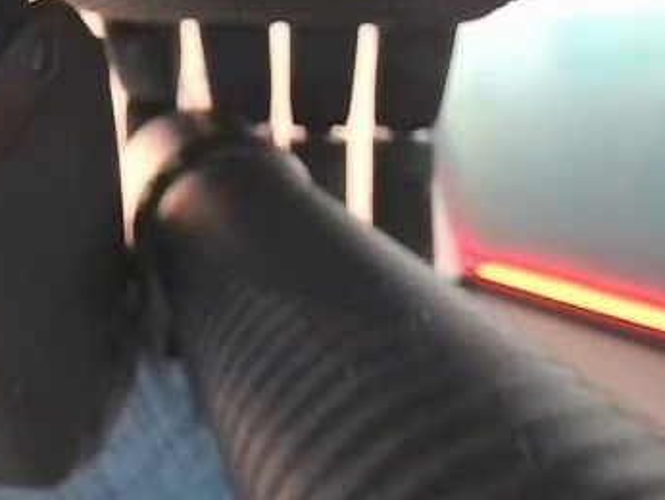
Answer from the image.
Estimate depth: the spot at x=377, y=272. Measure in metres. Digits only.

0.069

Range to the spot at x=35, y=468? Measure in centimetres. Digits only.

7.4

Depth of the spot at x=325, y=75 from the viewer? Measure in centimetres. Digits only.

11.5

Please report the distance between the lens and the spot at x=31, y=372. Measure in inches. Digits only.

2.7

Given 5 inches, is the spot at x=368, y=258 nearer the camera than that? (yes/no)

Yes

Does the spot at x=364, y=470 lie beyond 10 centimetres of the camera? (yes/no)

No

